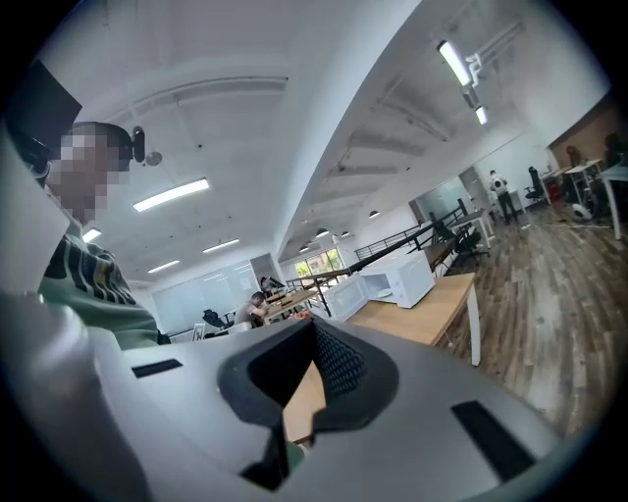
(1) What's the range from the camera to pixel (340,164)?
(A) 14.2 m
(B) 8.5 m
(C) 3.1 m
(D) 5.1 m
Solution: (C) 3.1 m
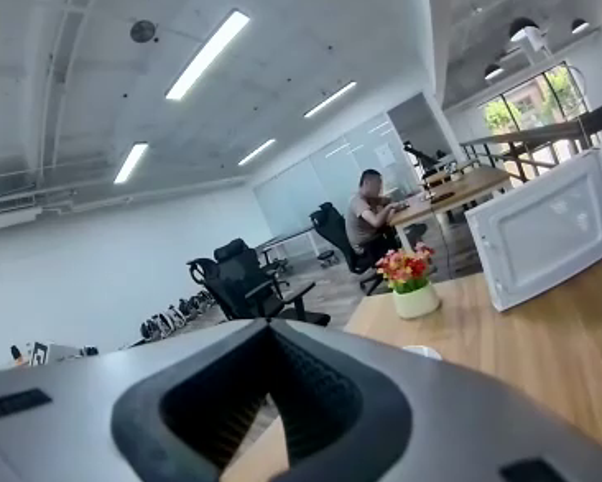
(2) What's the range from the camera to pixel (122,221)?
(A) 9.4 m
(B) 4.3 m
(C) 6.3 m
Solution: (B) 4.3 m
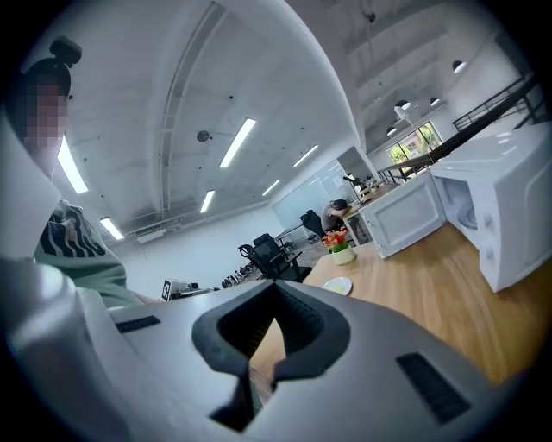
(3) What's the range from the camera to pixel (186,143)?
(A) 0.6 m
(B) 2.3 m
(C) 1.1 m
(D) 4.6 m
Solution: (B) 2.3 m
